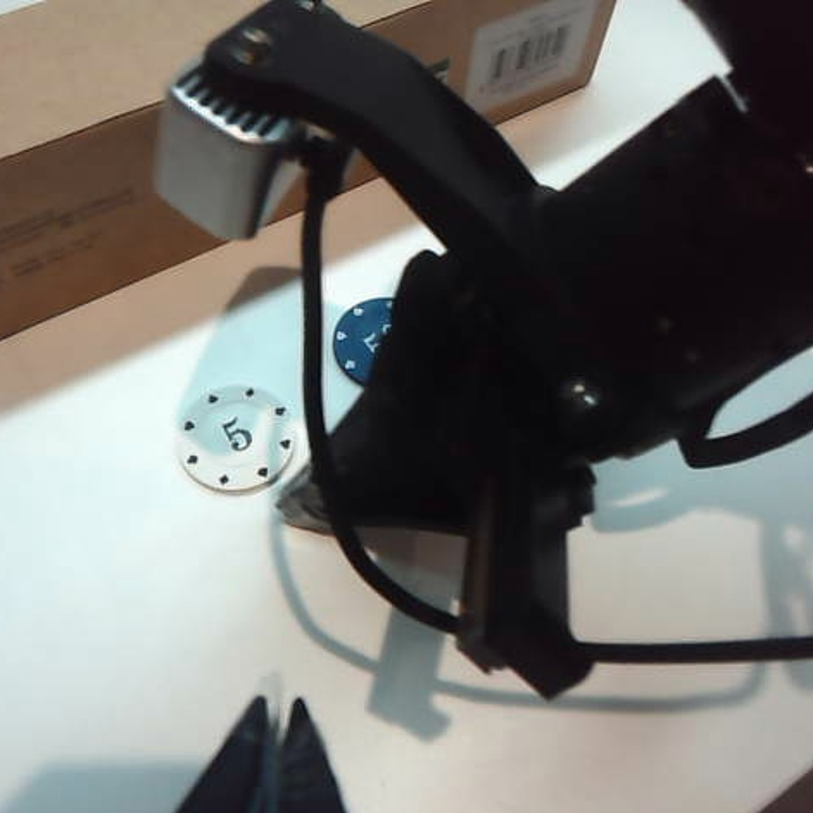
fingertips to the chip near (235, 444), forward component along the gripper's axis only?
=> 15.1 cm
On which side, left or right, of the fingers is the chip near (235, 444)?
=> Left
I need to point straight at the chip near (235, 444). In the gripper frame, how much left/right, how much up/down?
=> 2.9 cm to the left, 5.1 cm down
